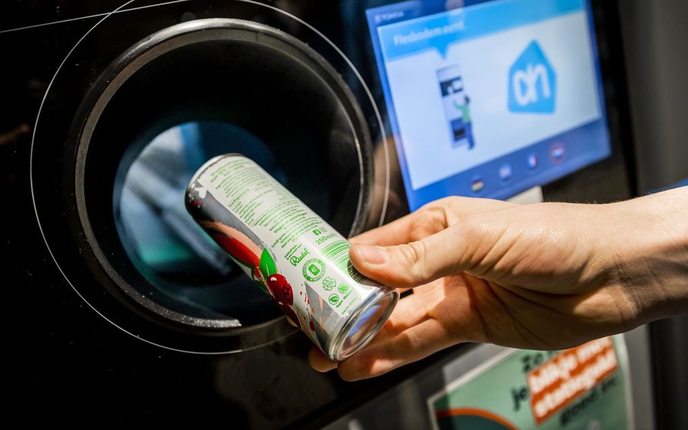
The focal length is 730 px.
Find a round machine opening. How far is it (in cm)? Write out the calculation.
Pixel: (198, 127)
Endpoints: (107, 289), (303, 44)
Size in pixels = √((303 − 107)² + (289 − 44)²) = 314 px
Actual size ≈ 19.6 cm
Depth = focal length × actual size / size in pixels = 730 × 19.6 / 314 = 45.6 cm
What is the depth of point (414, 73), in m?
0.47
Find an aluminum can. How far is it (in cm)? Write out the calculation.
Pixel: (289, 253)
Endpoints: (202, 167), (371, 337)
Size in pixels = √((371 − 202)² + (337 − 167)²) = 240 px
Actual size ≈ 12.7 cm
Depth = focal length × actual size / size in pixels = 730 × 12.7 / 240 = 38.6 cm
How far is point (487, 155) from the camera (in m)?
0.51
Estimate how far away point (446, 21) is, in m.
0.48
